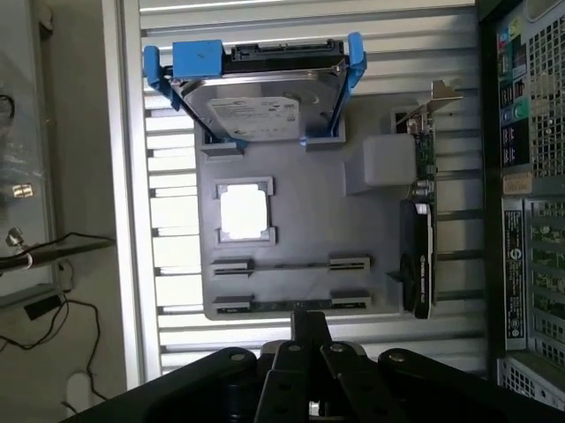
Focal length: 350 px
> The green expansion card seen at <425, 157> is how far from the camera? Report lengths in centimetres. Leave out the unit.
26.4
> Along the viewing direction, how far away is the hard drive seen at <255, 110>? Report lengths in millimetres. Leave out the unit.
241
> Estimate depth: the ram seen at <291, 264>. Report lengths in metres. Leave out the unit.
0.337
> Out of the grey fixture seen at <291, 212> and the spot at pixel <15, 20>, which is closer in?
grey fixture seen at <291, 212>
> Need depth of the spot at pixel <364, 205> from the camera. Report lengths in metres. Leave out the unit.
0.334
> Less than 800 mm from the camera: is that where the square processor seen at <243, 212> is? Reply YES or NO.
YES.
